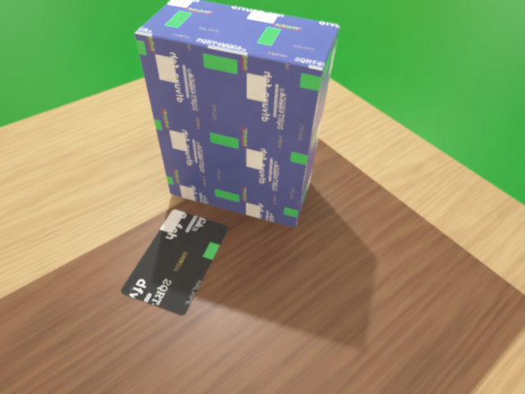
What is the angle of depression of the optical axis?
about 49°
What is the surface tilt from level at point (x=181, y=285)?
about 0°
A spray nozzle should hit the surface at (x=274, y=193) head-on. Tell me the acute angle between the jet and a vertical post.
about 90°
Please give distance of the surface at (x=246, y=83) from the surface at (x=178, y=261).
about 15.2 cm
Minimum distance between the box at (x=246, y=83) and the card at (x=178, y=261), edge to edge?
about 1.5 cm
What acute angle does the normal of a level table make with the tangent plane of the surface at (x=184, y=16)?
about 90°
